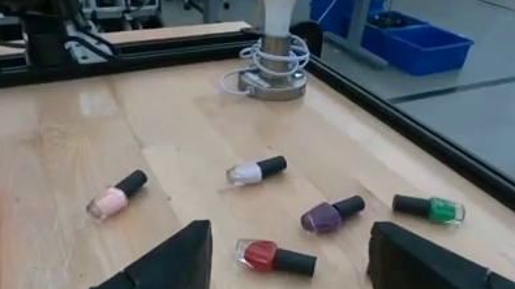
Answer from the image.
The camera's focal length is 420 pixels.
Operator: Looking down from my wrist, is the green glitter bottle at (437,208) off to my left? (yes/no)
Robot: No
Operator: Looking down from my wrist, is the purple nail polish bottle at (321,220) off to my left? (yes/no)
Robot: No
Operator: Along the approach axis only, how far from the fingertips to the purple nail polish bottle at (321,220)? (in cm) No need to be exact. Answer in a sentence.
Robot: To be level with the purple nail polish bottle at (321,220), the gripper must still advance 22 centimetres.
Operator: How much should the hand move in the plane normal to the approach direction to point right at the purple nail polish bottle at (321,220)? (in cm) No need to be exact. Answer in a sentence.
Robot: To line the gripper up with the purple nail polish bottle at (321,220) in its own frame, it should move 5 centimetres to the right and 12 centimetres down.
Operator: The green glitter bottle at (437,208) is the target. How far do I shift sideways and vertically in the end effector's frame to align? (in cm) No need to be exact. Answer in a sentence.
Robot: Aligning the claw with the green glitter bottle at (437,208) in gripper coordinates takes 16 centimetres to the right and 12 centimetres down.
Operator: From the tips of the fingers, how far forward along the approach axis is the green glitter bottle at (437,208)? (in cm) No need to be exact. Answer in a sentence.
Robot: To be level with the green glitter bottle at (437,208), the gripper must still advance 24 centimetres.
